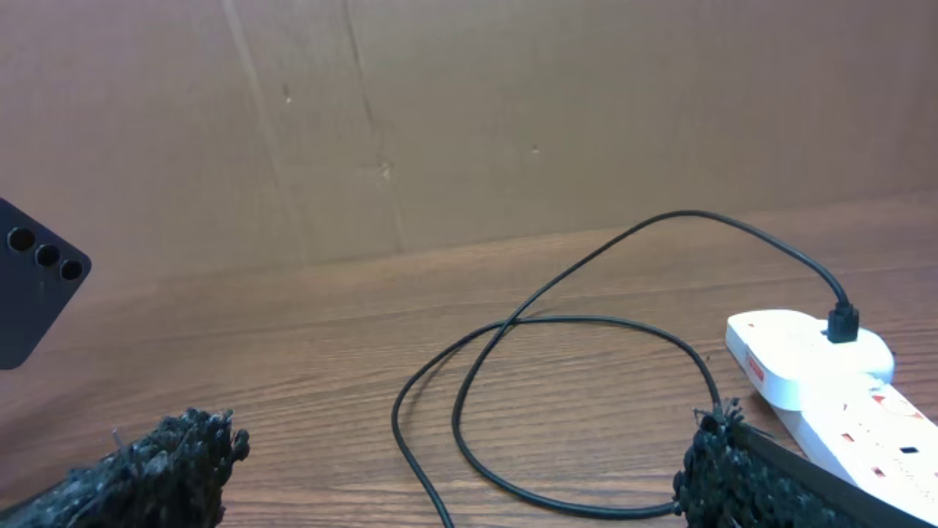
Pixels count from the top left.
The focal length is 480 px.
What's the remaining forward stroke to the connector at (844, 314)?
about 161 millimetres
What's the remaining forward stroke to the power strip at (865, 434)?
about 124 millimetres
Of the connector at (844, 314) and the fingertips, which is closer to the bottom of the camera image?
the fingertips
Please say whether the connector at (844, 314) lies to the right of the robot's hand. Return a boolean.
true
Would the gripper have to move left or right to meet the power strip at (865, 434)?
right
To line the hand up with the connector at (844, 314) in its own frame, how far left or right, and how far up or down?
215 millimetres right and 67 millimetres down
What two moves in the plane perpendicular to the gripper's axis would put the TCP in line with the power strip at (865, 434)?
217 millimetres right and 121 millimetres down
